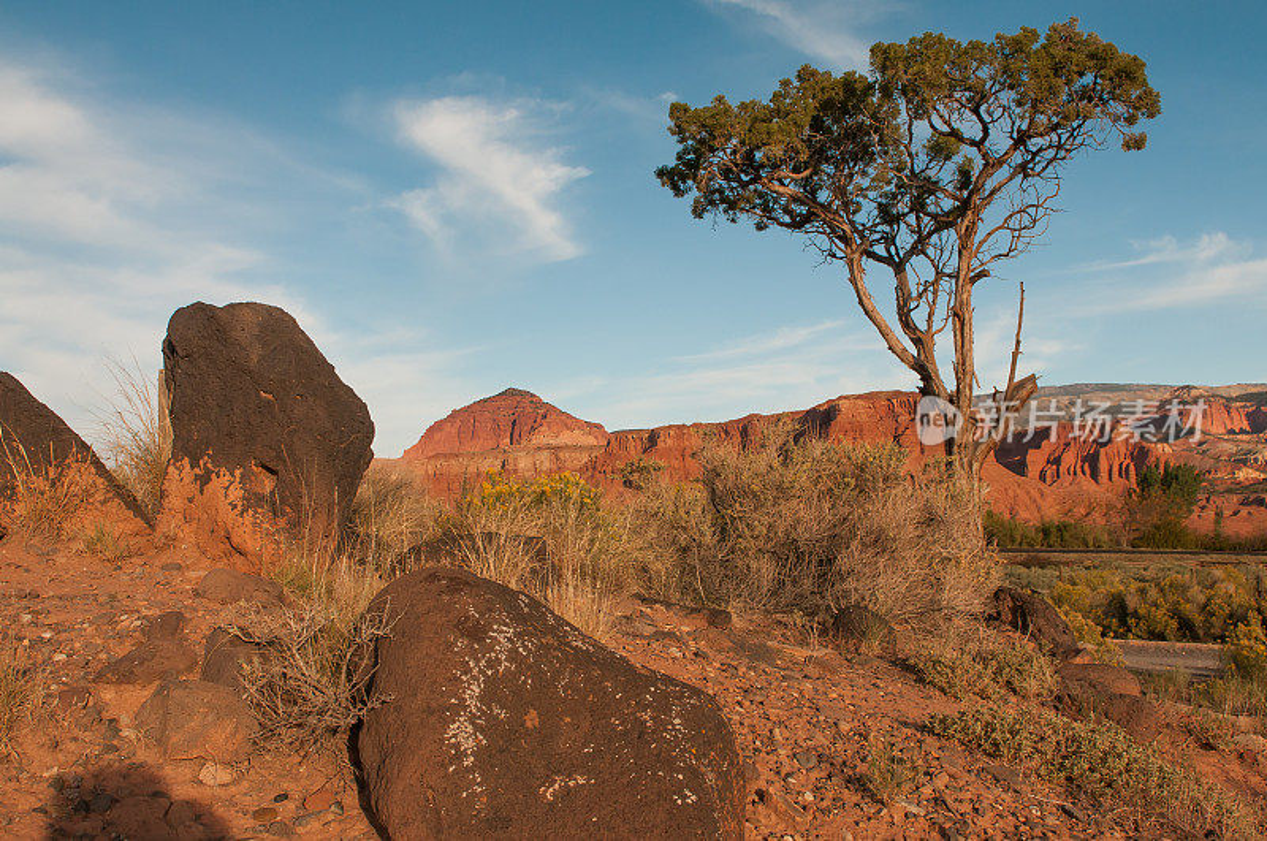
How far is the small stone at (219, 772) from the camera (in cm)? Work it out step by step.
Opposite edges: (199, 772), (234, 778)
Real size ~ 15.4 cm
Apparent size = sqrt((234 - 199)**2 + (778 - 772)**2) = 36 px
Focal length ~ 740 px
Distance = focal length * real size / apparent size = 740 * 15.4 / 36 = 316.6 cm
